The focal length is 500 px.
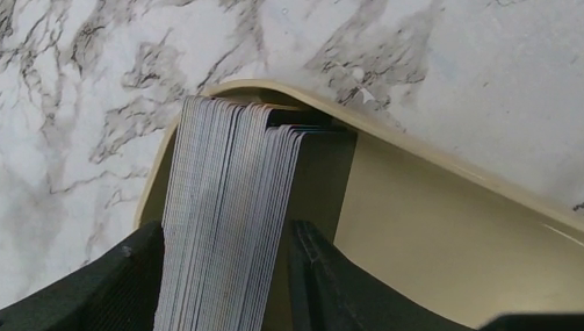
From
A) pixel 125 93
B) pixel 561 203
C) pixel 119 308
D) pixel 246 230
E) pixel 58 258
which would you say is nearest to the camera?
pixel 119 308

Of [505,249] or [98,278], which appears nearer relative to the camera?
[98,278]

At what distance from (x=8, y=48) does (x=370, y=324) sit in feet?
0.827

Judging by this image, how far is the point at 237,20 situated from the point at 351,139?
7.3 centimetres

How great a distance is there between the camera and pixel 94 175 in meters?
0.243

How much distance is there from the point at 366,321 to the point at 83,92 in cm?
20.9

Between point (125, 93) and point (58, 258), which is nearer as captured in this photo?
point (125, 93)

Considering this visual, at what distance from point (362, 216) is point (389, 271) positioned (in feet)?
0.079

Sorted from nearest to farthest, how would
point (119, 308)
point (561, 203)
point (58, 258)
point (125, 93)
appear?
point (119, 308)
point (561, 203)
point (125, 93)
point (58, 258)

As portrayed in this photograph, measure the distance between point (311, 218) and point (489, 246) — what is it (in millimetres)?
69

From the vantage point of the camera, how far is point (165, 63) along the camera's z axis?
0.742ft

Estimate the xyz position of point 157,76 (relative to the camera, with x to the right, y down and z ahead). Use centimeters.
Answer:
(-6.2, -4.1, 22.8)

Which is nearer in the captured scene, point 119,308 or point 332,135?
point 119,308

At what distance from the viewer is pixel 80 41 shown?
23.8 cm

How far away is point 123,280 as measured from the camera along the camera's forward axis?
0.311 feet

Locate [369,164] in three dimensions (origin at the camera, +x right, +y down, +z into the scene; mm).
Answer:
(30, 0, 201)

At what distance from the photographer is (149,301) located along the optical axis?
0.115 m

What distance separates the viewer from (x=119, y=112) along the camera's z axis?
236 mm

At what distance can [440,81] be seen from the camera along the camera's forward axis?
0.196 m

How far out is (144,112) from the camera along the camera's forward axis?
9.12 inches

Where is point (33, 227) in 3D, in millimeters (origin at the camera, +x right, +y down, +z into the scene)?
(-139, 33, 258)

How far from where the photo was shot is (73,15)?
23.7cm

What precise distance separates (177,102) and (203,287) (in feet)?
0.313
